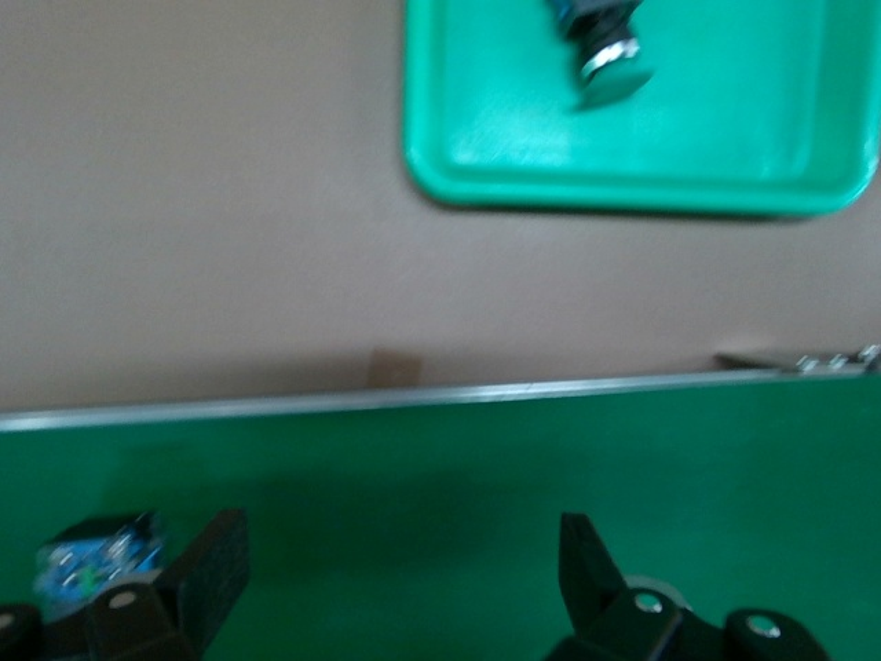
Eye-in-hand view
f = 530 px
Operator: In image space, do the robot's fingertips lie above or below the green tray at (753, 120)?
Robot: below
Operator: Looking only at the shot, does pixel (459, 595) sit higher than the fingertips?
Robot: no
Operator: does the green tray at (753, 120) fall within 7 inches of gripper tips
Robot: no
